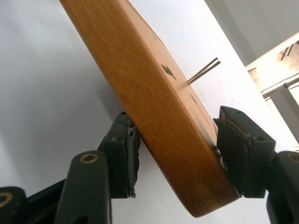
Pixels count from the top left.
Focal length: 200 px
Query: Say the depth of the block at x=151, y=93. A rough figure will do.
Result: Estimated at 0.08 m.
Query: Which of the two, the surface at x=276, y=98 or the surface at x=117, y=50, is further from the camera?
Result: I'd go with the surface at x=276, y=98.
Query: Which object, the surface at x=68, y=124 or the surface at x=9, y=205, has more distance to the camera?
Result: The surface at x=68, y=124 is deeper.
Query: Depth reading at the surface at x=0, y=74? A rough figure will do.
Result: Maybe 0.14 m.
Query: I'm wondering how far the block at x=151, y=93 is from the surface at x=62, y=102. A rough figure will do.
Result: approx 0.11 m
